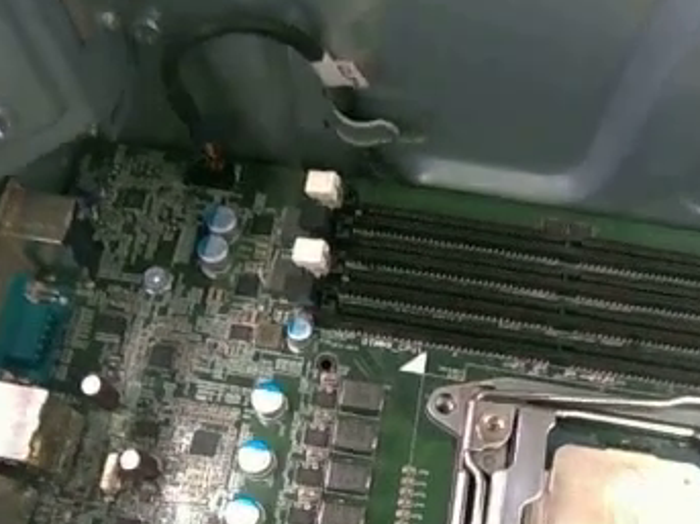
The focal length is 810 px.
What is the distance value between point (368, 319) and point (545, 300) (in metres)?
0.048

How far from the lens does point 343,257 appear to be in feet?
0.707

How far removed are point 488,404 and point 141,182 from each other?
0.379ft

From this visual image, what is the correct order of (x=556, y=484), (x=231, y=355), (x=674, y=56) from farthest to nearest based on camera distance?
(x=231, y=355), (x=556, y=484), (x=674, y=56)

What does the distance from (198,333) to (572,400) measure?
0.326 ft

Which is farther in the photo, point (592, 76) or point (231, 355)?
point (231, 355)

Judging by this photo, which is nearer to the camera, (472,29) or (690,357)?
(472,29)

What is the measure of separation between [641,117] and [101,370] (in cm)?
14.9

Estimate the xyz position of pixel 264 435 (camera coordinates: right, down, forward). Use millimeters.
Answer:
(-22, 44, 205)

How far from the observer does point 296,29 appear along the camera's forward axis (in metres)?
0.188

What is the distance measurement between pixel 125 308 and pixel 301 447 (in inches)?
2.39

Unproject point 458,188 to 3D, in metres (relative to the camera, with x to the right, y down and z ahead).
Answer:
(0.031, -0.021, 0.234)

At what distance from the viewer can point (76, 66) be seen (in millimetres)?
173

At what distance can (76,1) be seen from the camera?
0.545 feet

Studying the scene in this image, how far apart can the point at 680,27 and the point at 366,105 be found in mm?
79

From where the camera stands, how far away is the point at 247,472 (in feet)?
0.637

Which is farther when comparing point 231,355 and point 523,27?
point 231,355

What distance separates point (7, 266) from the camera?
20.5 centimetres

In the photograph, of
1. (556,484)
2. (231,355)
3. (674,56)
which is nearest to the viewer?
(674,56)

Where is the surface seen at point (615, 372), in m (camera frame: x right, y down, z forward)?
(0.070, 0.029, 0.210)

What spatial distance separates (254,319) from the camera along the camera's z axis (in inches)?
8.55

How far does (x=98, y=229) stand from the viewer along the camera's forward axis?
22.9 centimetres

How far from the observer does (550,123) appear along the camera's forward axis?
8.11 inches
